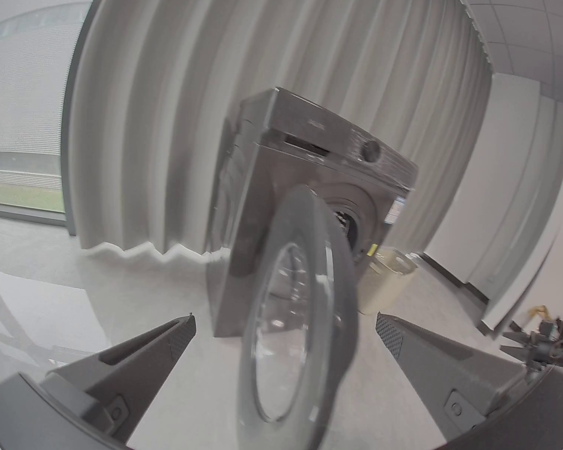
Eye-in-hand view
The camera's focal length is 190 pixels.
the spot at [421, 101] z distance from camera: 105.8 cm.
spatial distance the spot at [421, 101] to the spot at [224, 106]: 137.6 cm.
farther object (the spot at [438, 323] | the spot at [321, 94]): The spot at [438, 323].
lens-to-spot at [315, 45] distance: 71.2 cm.
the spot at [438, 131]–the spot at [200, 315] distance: 215.2 cm.
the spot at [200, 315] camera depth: 74.0 cm.
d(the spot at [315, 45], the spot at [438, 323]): 198.5 cm.
